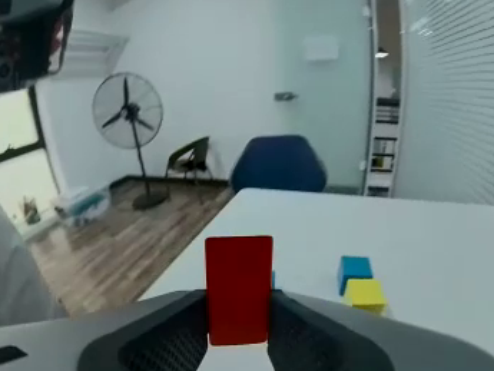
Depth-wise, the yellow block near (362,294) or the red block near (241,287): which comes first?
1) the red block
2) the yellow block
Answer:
1
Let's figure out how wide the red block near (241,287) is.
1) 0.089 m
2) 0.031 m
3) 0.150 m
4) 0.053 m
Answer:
2
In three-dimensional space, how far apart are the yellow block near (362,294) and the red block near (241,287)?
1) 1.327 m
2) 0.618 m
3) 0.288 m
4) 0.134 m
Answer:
4
